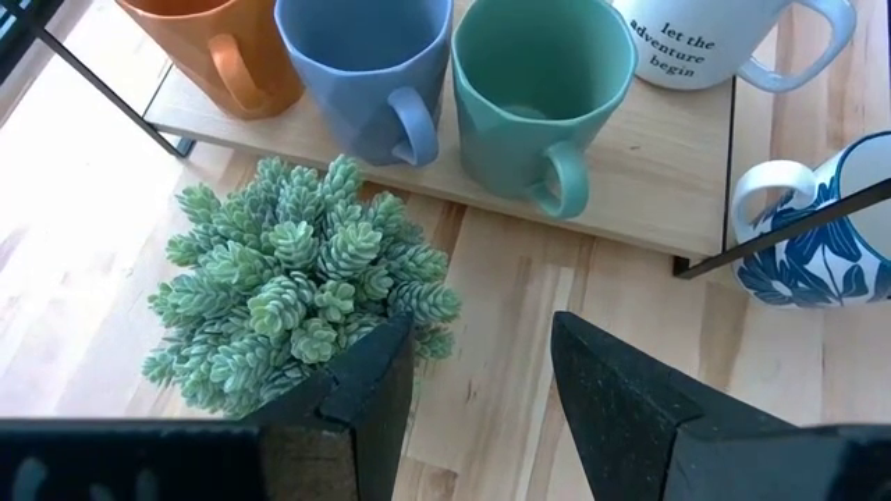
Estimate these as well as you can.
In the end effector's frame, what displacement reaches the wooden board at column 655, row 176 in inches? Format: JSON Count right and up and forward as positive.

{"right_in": 5.0, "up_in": 0.1, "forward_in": 8.1}

